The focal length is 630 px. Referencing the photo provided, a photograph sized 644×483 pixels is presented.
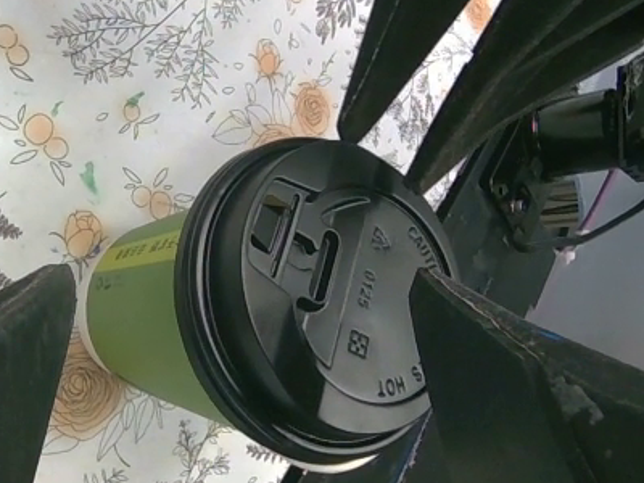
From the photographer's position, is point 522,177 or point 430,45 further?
point 522,177

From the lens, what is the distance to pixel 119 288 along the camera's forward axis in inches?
8.27

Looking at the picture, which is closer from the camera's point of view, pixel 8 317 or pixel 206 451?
pixel 8 317

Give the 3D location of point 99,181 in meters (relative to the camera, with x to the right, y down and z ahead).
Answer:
(-0.090, -0.024, 0.247)

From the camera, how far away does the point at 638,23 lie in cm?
17.6

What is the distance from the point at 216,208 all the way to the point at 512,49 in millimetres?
78

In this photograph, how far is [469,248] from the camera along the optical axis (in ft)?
1.499

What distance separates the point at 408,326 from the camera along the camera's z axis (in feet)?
0.607

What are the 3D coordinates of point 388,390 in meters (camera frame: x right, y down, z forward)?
(0.017, 0.040, 0.174)

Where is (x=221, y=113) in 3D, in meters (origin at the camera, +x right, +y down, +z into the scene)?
(-0.048, -0.062, 0.298)

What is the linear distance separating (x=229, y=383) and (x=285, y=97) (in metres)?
0.210

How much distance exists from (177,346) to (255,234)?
1.70 inches

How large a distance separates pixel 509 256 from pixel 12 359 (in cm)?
43.5

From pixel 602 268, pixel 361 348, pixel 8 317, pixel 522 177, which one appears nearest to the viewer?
pixel 8 317

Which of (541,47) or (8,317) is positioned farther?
(541,47)

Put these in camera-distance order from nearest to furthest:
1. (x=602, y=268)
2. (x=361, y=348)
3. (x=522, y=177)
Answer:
1. (x=361, y=348)
2. (x=522, y=177)
3. (x=602, y=268)

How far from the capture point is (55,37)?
237 millimetres

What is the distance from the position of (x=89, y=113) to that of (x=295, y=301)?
141mm

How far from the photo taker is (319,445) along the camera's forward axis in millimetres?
162

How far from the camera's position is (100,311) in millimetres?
224

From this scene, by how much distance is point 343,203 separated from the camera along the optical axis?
0.570 ft

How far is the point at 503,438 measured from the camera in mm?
102

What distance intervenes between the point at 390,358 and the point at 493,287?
31.6cm
